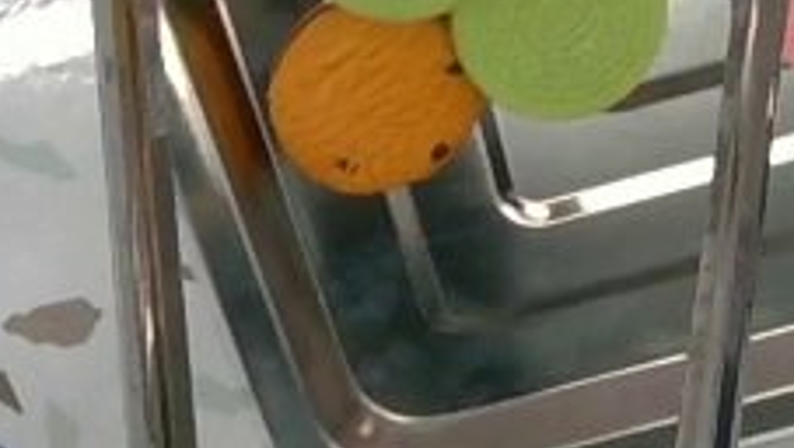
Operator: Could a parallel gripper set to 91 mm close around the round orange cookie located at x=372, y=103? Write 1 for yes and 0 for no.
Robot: 1
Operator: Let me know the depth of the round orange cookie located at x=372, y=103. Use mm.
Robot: 279
